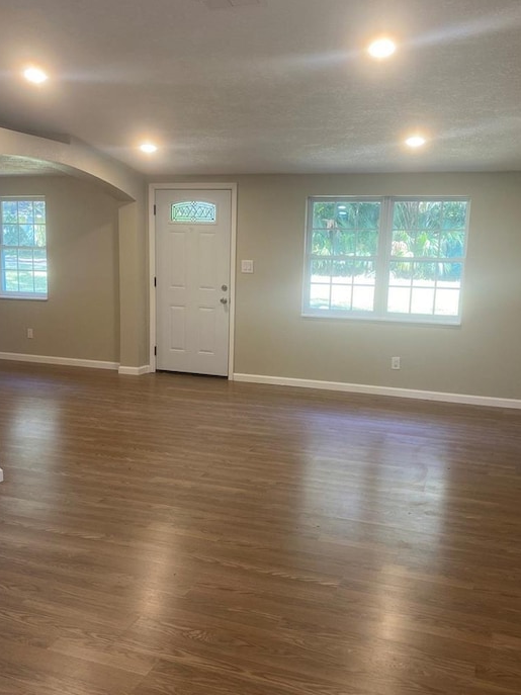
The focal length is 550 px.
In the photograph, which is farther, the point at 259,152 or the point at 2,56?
the point at 259,152

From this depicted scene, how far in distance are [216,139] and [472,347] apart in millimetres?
3214

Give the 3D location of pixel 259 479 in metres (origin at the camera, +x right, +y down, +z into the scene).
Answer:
(-0.01, 0.83, 3.43)

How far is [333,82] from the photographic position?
150 inches

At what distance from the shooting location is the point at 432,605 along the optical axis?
213cm

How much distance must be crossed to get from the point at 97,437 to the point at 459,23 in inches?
140

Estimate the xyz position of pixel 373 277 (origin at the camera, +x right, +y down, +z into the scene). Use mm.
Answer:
(1218, -746, 5890)

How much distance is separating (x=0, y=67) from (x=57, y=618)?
3852mm

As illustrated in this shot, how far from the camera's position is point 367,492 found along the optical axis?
3272 millimetres

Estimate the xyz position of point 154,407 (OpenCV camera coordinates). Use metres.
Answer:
(-0.99, 0.56, 5.14)

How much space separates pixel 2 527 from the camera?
273cm

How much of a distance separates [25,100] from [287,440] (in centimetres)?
353

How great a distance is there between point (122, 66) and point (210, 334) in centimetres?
325

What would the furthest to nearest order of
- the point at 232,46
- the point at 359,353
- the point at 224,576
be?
the point at 359,353 > the point at 232,46 > the point at 224,576

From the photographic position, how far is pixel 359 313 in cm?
598

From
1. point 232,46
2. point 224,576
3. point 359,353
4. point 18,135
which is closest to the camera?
point 224,576

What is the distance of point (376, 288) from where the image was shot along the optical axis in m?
5.88

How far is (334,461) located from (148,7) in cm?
299

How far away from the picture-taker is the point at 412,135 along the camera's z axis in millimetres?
4571

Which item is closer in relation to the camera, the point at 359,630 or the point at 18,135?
the point at 359,630

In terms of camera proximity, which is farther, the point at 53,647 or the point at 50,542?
the point at 50,542

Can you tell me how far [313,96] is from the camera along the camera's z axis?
13.3 ft

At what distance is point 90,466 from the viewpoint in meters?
3.58
